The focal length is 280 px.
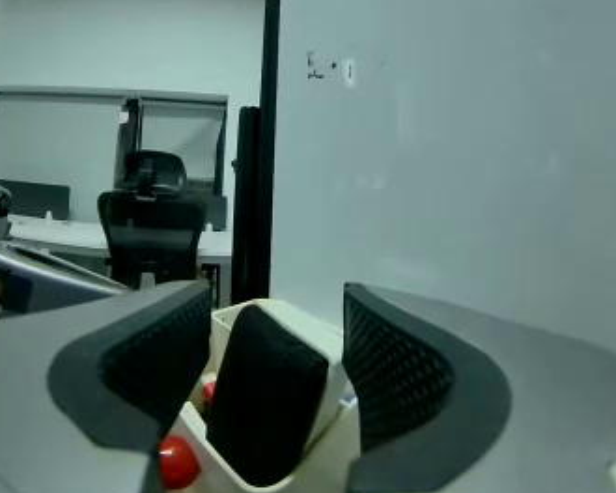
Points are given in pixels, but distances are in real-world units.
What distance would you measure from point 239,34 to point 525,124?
235.3 cm

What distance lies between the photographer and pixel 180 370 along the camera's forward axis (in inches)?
3.29

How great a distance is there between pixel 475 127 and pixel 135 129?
2.394m

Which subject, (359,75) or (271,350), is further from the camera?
(359,75)

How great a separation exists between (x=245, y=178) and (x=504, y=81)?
203 millimetres

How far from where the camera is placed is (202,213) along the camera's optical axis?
1.263m

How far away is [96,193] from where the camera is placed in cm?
180.3

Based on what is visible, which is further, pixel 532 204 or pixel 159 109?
pixel 159 109

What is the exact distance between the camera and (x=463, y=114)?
126 mm

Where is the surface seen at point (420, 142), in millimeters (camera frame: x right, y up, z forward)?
(64, 54, 145)

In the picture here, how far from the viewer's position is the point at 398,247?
0.164 meters

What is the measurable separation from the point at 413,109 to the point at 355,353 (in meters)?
0.127

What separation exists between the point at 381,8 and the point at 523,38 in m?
0.092

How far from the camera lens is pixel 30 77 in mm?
1327

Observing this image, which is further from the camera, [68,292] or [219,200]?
[219,200]

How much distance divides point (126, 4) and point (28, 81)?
1.038 metres

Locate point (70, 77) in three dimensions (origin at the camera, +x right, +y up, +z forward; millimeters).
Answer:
(-1854, 1169, 1446)

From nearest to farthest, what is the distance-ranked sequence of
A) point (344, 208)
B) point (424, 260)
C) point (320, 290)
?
point (424, 260) → point (344, 208) → point (320, 290)

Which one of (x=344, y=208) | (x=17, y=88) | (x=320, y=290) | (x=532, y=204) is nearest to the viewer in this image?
(x=532, y=204)

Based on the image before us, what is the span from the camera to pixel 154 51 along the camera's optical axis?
158.8cm

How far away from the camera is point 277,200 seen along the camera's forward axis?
0.227m

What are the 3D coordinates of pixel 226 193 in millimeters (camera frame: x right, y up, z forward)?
(-622, 390, 2085)

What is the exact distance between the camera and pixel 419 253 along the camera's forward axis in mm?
156
